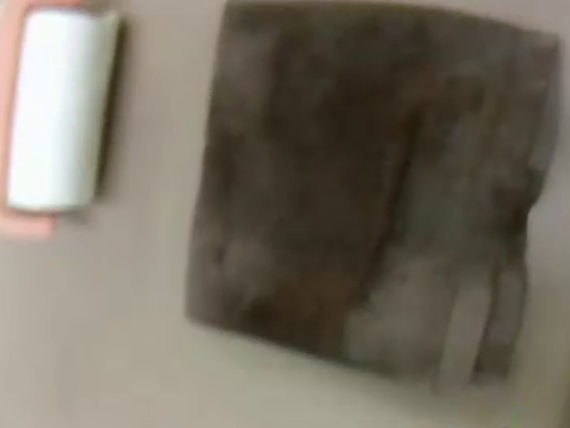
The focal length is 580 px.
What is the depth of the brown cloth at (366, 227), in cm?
26.7
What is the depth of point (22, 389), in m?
0.383
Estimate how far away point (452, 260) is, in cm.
24.2
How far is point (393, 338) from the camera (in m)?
0.257
